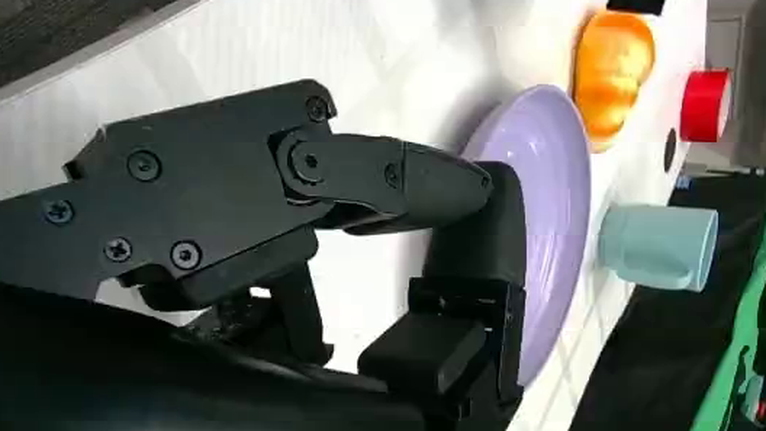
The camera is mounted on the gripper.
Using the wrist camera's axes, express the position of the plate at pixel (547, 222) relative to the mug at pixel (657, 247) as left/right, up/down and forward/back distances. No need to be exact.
Left 0.12 m / up 0.01 m / back 0.11 m

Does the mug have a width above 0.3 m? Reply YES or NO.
NO

